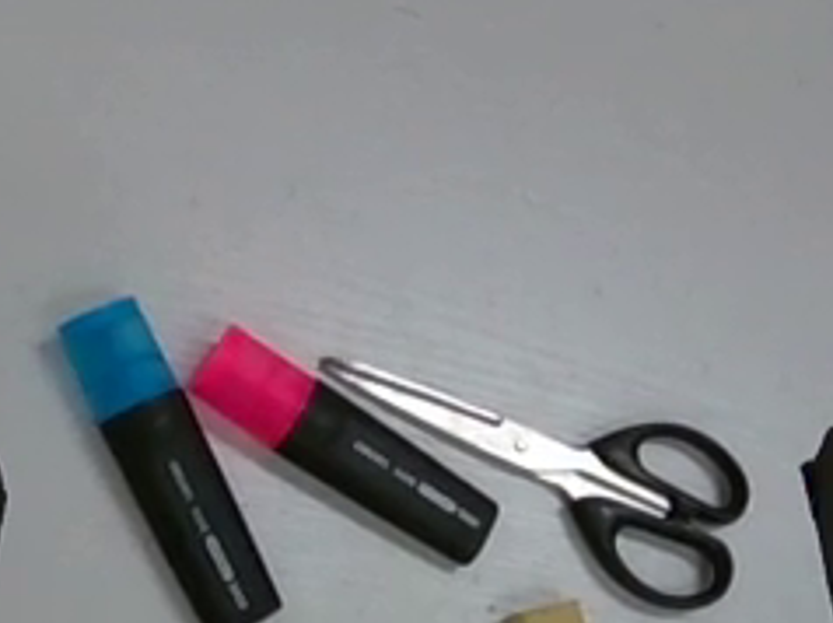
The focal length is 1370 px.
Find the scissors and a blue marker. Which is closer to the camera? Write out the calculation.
Scissors: at (600, 477), depth ≈ 46.4 cm
Blue marker: at (148, 425), depth ≈ 39.8 cm
Comparison: 39.8 < 46.4
Closer to the camera: blue marker
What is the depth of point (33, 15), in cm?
44.3
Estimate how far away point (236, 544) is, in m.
0.40
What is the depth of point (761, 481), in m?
0.49
